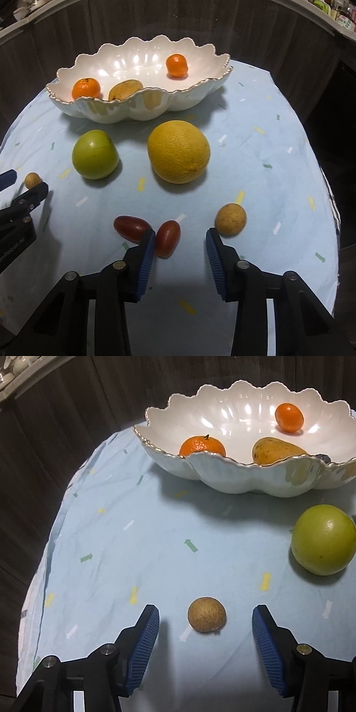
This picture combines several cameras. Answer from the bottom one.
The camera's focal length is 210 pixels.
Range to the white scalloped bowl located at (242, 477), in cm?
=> 14.1 cm.
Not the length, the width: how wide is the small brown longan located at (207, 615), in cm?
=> 2.3 cm.
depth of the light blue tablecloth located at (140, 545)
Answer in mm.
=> 178 mm.
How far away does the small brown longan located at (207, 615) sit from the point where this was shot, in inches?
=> 4.7 in.
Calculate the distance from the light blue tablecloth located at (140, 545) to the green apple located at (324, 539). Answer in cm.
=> 14.5 cm.
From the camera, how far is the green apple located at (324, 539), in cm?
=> 11.3 cm.
